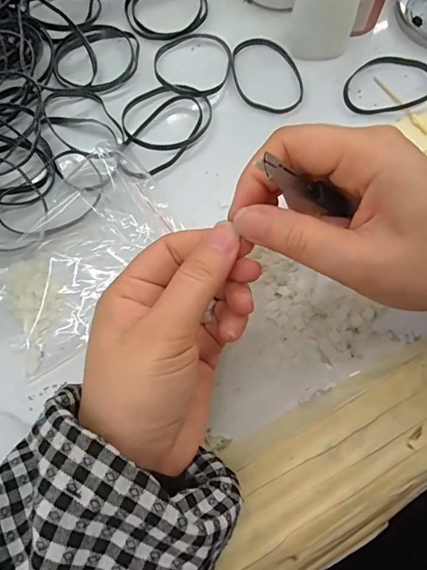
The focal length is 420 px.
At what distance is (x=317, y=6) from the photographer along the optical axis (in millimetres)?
285

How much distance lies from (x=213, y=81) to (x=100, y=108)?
0.276 feet

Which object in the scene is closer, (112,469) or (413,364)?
(112,469)

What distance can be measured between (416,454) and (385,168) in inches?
6.24

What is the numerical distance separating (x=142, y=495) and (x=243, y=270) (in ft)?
0.339

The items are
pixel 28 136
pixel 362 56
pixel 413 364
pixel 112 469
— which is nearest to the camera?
pixel 112 469

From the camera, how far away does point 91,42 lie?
0.326 meters

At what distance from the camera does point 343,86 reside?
0.306m

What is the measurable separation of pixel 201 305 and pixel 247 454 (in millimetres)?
102

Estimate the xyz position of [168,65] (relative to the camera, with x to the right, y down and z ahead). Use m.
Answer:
(-0.034, -0.165, 0.316)

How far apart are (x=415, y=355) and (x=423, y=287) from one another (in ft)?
0.311

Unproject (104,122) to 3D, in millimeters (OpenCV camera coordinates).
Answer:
(-77, -114, 296)

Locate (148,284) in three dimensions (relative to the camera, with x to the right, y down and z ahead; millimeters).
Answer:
(-32, 0, 203)

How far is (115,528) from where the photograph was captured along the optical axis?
151 mm

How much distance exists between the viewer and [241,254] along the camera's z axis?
0.638 feet

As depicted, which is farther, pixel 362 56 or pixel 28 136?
pixel 362 56

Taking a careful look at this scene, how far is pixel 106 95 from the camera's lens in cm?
30.6

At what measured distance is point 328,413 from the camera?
0.774ft

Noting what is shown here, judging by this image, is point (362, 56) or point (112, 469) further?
point (362, 56)

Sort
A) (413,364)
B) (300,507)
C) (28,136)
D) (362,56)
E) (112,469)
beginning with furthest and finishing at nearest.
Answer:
(362,56), (28,136), (413,364), (300,507), (112,469)

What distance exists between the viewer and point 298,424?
23.4 centimetres

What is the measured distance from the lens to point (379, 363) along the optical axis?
248 mm

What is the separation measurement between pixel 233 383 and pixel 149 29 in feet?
0.892
